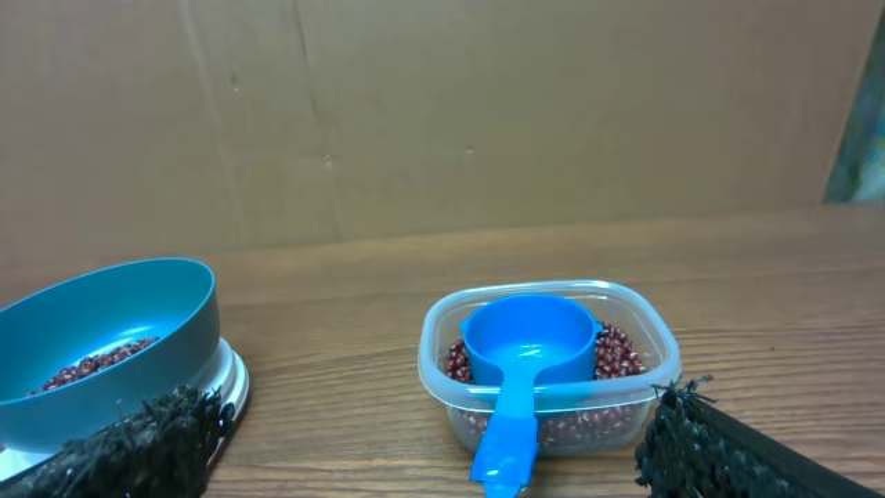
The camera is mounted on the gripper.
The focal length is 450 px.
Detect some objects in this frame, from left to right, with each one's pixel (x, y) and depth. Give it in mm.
1. teal bowl: [173, 300], 389 mm
2. white kitchen scale: [226, 371], 345 mm
3. blue measuring scoop: [516, 343], 344 mm
4. clear plastic container: [582, 418], 255 mm

